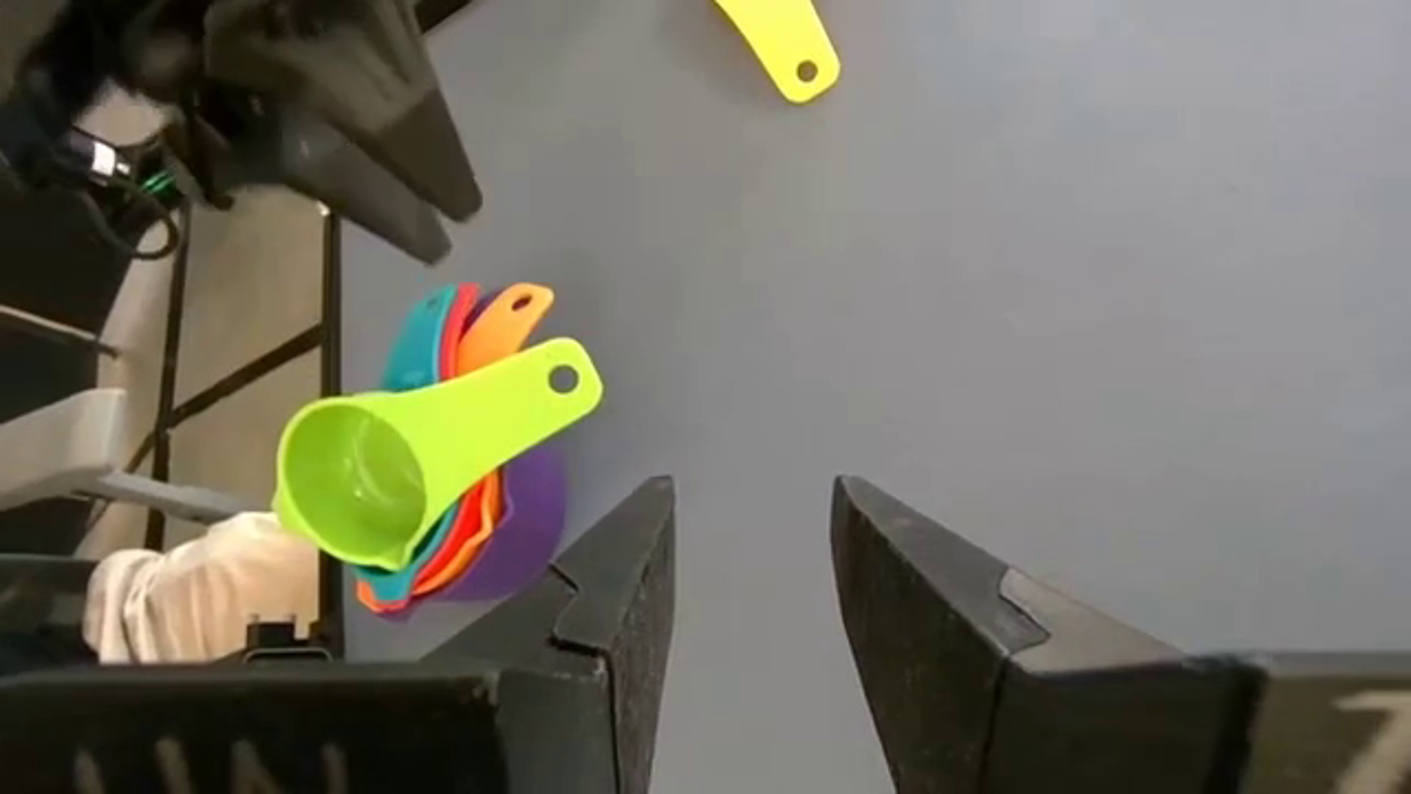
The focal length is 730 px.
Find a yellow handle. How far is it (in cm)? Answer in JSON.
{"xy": [816, 69], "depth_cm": 33.2}
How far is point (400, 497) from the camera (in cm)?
27.6
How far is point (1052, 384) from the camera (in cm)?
24.9
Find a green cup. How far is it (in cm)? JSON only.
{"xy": [384, 453], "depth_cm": 27.2}
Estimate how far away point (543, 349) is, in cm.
26.0
